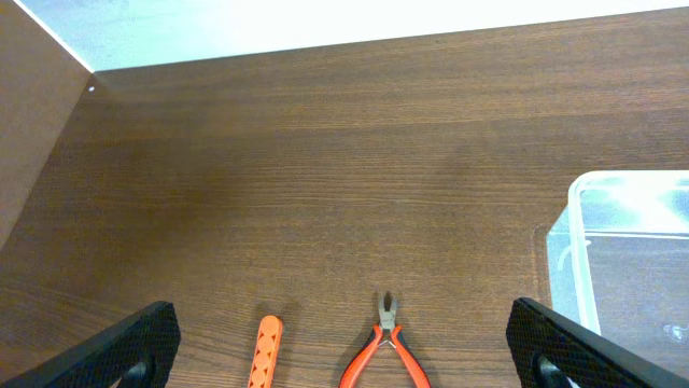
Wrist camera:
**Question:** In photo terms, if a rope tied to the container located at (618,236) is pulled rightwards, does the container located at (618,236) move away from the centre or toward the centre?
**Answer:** away from the centre

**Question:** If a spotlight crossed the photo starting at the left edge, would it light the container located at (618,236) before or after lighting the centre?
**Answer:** after

